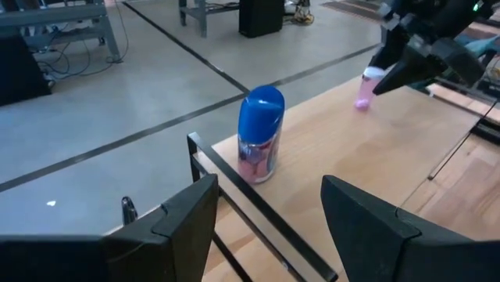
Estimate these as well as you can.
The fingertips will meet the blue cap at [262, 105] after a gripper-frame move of 0.0 centimeters left, 0.9 centimeters up and 12.9 centimeters forward.
